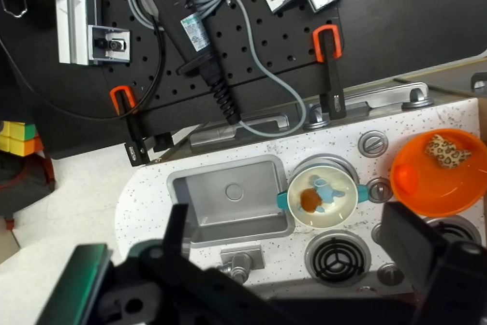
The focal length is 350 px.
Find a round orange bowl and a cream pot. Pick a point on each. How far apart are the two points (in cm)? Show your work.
Round orange bowl: pixel (445, 198), depth ≈ 64.0 cm
Cream pot: pixel (331, 216), depth ≈ 68.0 cm
Offset in the image plane ≈ 19.7 cm
Depth offset = 68.0 - 64.0 = 4.0 cm
Distance = √(offset in the image plane² + depth offset²) = √(19.7² + 4.0²) = 20.1 cm
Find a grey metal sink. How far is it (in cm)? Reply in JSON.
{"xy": [217, 189], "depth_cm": 83.6}
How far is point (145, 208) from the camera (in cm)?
81.1
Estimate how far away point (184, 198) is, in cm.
81.7
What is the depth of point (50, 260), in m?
1.741
